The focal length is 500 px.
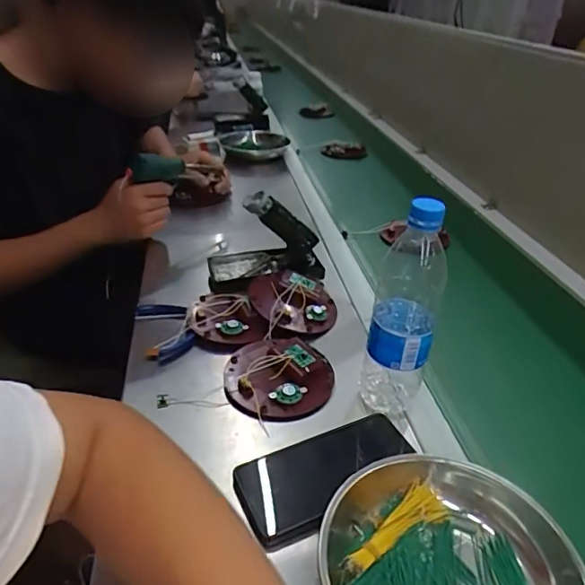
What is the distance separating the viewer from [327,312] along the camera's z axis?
2.221ft

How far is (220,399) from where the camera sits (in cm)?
55.1

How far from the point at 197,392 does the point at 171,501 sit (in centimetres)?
27.3

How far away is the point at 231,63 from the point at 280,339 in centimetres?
210.0

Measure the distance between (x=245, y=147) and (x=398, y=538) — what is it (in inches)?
43.57

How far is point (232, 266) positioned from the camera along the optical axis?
75.7 cm

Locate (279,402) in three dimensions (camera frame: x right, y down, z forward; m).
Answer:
(-0.014, 0.117, 0.534)

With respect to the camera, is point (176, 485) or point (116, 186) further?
point (116, 186)

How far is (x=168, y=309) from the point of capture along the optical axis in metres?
0.687

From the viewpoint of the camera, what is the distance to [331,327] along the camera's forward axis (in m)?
0.666

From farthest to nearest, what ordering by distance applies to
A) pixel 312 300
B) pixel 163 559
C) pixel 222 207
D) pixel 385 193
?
pixel 385 193, pixel 222 207, pixel 312 300, pixel 163 559

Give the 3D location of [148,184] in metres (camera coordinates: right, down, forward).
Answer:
(-0.251, -0.189, 0.878)

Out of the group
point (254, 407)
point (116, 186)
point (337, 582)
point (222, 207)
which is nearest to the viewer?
point (337, 582)

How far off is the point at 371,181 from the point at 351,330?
1.040 metres

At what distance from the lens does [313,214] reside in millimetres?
935

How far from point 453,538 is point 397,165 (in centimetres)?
121.3

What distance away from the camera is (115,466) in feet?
0.972

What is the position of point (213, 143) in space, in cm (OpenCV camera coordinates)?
(-20.7, -39.3, 132.5)

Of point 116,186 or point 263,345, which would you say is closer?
point 263,345

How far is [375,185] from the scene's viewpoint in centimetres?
159.0

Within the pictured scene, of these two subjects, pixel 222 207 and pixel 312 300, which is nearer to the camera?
pixel 312 300

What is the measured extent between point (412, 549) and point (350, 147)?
1.069 meters

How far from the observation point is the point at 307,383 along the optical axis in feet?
1.798
